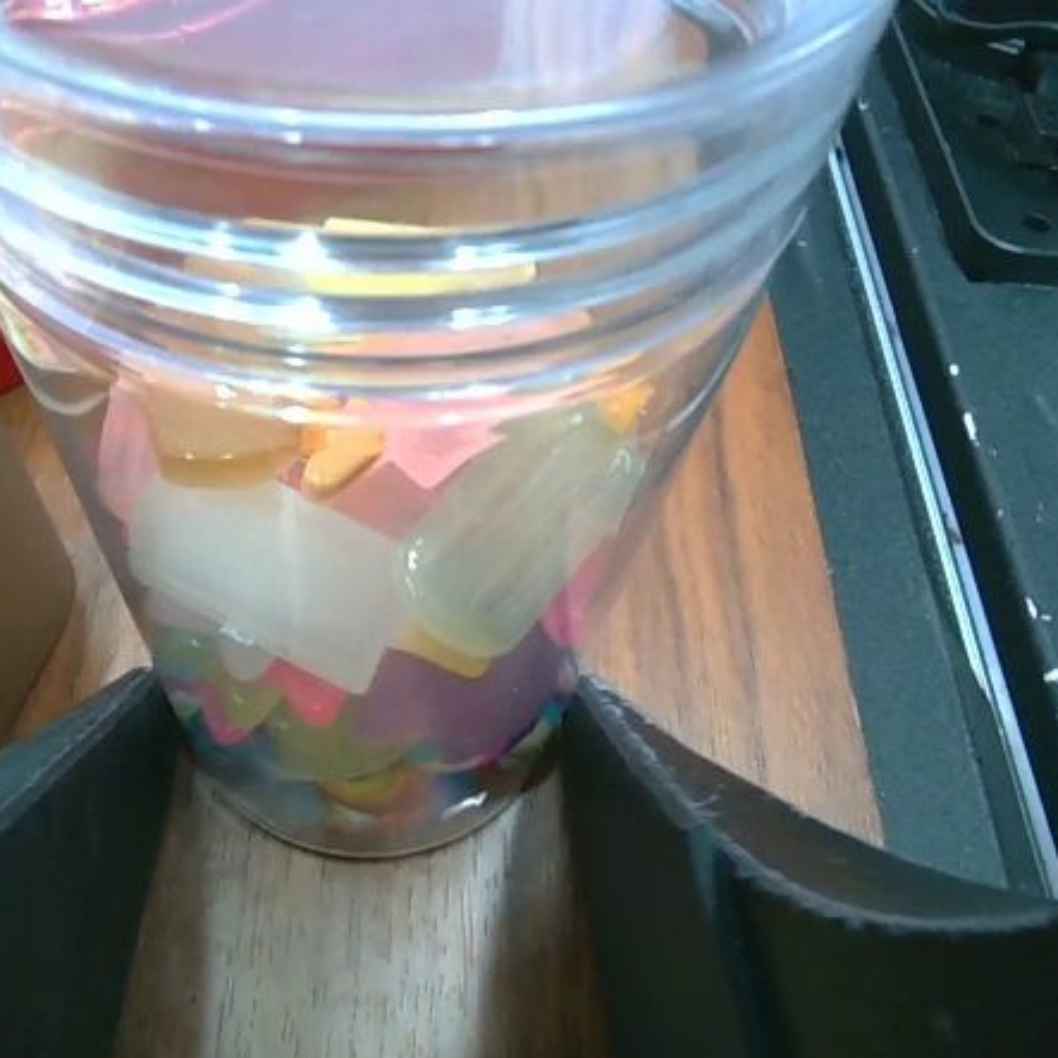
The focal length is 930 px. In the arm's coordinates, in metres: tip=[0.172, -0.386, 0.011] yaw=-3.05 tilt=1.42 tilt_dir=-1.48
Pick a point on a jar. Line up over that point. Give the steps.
Jar: at (359, 440)
Going straight down, the gripper lands at: (371, 712)
Gap right in the image: about 0.002 m
Gap up in the image: about -0.022 m, ignoring height (the point only appears above the landing spot because of the viewpoint)
Image right, in the arm's axes = (cos(yaw), sin(yaw)) = (cos(-3.05), sin(-3.05)) = (-0.996, -0.091)
Image up, in the arm's axes = (-sin(yaw), cos(yaw)) = (0.091, -0.996)
Move = gap right * image right + gap up * image up = 0.002 * (-0.996, -0.091) + (-0.022) * (0.091, -0.996) = (-0.004, 0.022) m
Target = tip + move = (0.172, -0.386) + (-0.004, 0.022) = (0.168, -0.364) m
Length of the move = sqrt((-0.004)^2 + 0.022^2) = 0.022 m
Lined up to begin with (within 0.02 m)? 0.022 >= 0.02, so no
